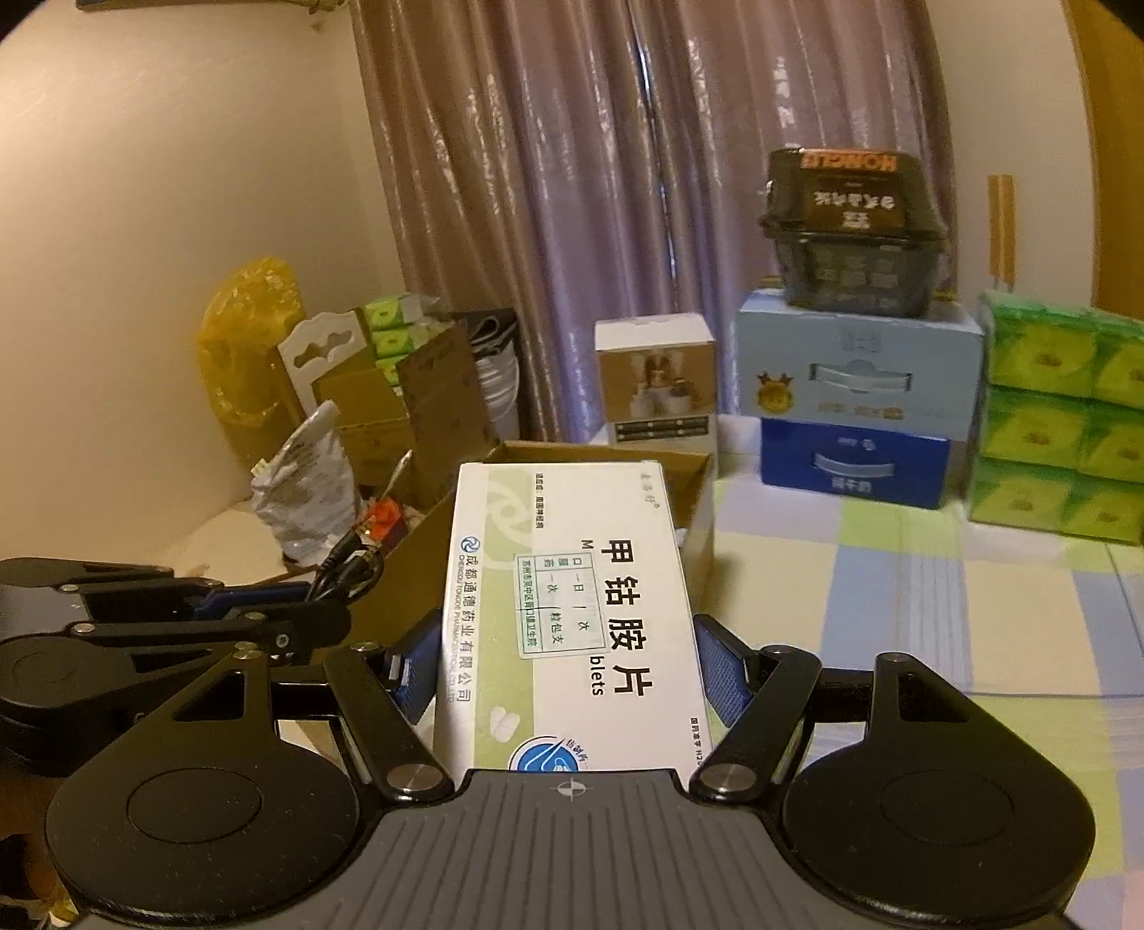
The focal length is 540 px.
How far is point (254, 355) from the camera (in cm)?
125.3
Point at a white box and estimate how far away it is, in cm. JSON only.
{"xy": [570, 660], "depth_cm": 12.4}
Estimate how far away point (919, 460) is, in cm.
50.8
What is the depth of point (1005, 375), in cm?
40.1
